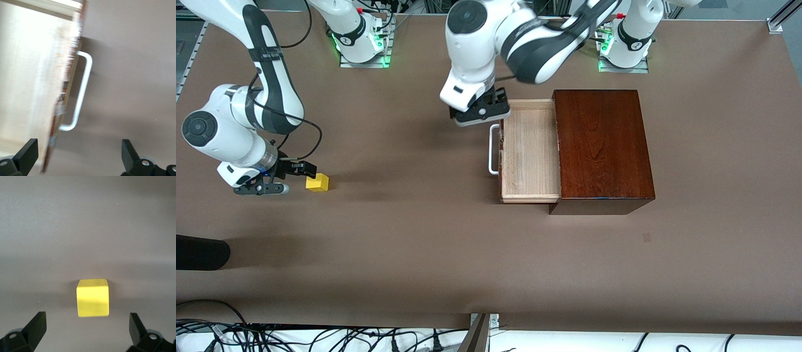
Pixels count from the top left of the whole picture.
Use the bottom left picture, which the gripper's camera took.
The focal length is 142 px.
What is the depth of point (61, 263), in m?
0.26
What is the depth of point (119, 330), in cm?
28.3
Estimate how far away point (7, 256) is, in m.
0.25
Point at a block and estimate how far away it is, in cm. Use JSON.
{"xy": [92, 302], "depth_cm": 21.9}
